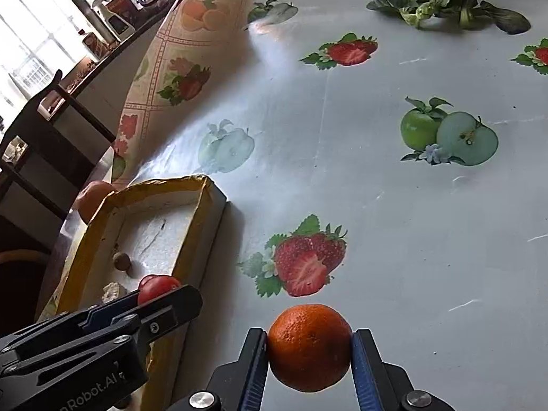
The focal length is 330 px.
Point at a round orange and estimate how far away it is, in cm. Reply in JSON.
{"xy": [308, 351], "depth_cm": 11.2}
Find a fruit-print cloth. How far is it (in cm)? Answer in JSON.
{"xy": [188, 50], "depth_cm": 43.7}
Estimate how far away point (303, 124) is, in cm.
32.9
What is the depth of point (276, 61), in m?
0.376
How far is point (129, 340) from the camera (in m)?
0.105
